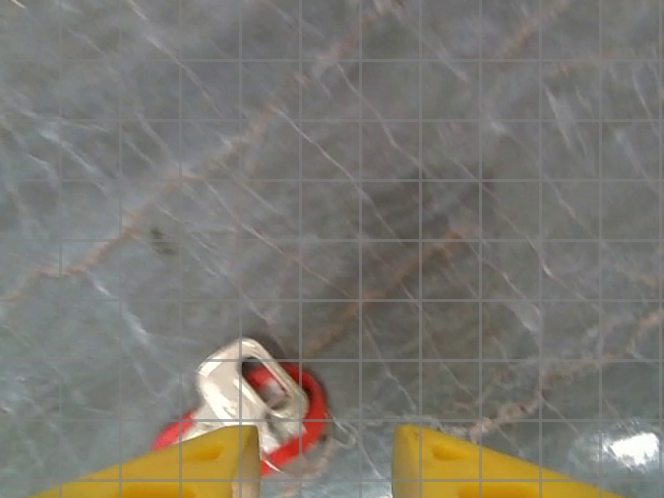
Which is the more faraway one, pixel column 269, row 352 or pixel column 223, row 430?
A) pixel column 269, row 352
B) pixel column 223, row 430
A
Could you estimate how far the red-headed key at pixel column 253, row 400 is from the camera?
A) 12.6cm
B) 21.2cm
A
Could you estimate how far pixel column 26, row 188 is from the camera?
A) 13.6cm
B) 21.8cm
A
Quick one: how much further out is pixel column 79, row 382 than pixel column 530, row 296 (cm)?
2.0cm
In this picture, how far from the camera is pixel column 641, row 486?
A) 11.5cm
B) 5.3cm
A
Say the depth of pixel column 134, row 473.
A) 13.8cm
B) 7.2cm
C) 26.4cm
B
